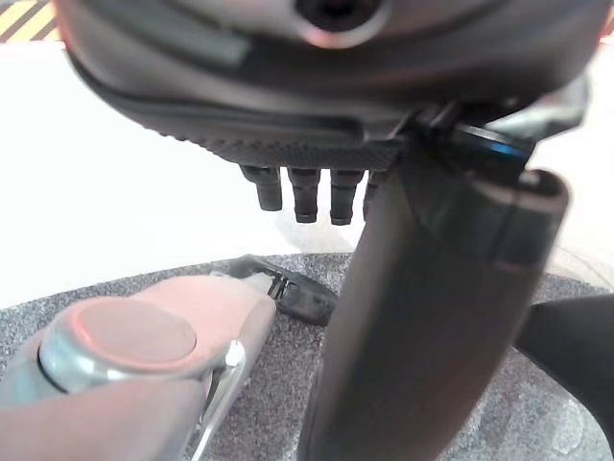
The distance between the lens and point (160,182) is 495 mm.
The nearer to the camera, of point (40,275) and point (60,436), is point (60,436).
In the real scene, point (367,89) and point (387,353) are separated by 53 mm, point to point.
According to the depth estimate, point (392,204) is 62 mm from the camera.
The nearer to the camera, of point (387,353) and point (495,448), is point (387,353).
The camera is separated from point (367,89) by 50 mm.
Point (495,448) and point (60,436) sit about 659 mm from each other.
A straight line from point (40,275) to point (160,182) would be 232 mm long.
